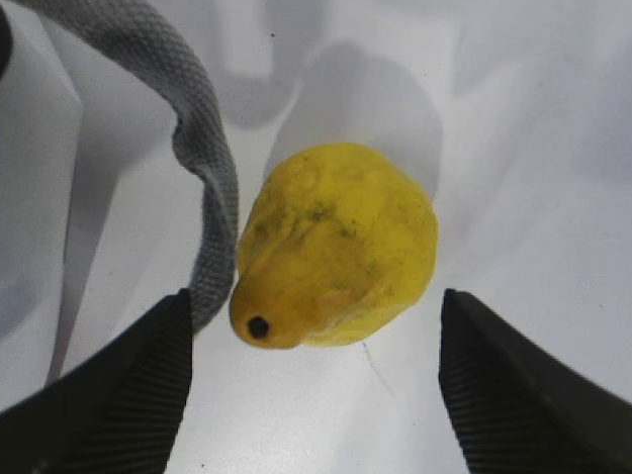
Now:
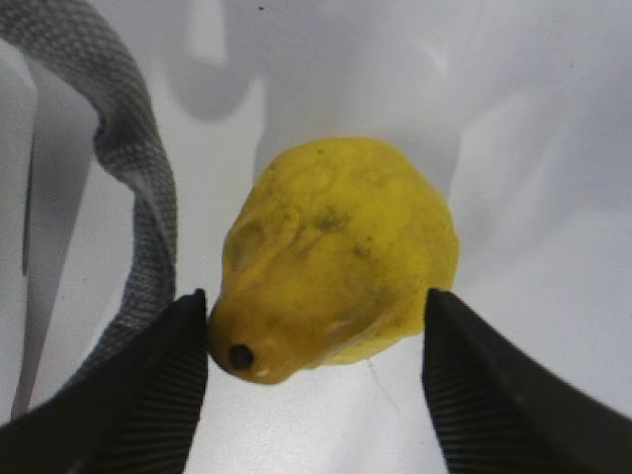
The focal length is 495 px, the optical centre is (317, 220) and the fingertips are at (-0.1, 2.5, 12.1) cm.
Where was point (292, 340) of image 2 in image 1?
[297, 307]
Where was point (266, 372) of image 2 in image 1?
[279, 337]
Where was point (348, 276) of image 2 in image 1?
[339, 253]
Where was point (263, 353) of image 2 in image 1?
[275, 320]
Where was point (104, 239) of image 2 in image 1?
[130, 236]
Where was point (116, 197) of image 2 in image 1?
[143, 199]
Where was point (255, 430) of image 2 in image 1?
[262, 412]
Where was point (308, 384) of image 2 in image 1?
[311, 367]
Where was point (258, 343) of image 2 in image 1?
[270, 313]
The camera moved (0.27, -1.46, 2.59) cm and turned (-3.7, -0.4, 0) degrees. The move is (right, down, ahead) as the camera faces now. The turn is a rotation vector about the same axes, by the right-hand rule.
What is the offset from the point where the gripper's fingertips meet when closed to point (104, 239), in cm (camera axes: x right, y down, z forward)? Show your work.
Same point in image 1: (130, 236)
Lens distortion: small
Without the rotation = (130, 236) rotated by (3.7, 0.4, 0) degrees = (134, 204)
Shift in y = 204 - 239 = -35 px
Pixels from centre = 204 - 220 = -16 px
Depth = (focal length * move down - pixels from centre * move ahead) / shift = (495 * (-1.46) - (-16) * 2.59) / (-35) = (-722.7 - (-41.44)) / (-35) = -681.26 / (-35) = 19.5 cm
Right of the camera = (x - centre x) * depth / focal length = (104 - 317) * 19.5 / 495 = -8.4 cm
Down from the camera = (y - centre y) * depth / focal length = (239 - 220) * 19.5 / 495 = 0.7 cm
Offset = (right, down, depth) - fingertips = (-8.4, 0.7, 19.5) - (-0.1, 2.5, 12.1) = (-8.3, -1.8, 7.4) cm
Would closing now pinch that exact spot? no
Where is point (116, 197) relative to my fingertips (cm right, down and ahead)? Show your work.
Same point in image 1: (143, 199)
Lens distortion: small
Without the rotation = (143, 199) rotated by (3.7, 0.4, 0) degrees = (146, 167)
Shift in x = 146 - 116 = 30 px
Pixels from centre = 146 - 317 = -171 px
Depth = (focal length * move right - pixels from centre * move ahead) / shift = (495 * 0.27 - (-171) * 2.59) / 30 = (133.65 - (-442.89)) / 30 = 576.54 / 30 = 19.2 cm
Right of the camera = (x - centre x) * depth / focal length = (116 - 317) * 19.2 / 495 = -7.8 cm
Down from the camera = (y - centre y) * depth / focal length = (197 - 220) * 19.2 / 495 = -0.9 cm
Offset = (right, down, depth) - fingertips = (-7.8, -0.9, 19.2) - (-0.1, 2.5, 12.1) = (-7.7, -3.4, 7.1) cm
Would closing now pinch that exact spot? no
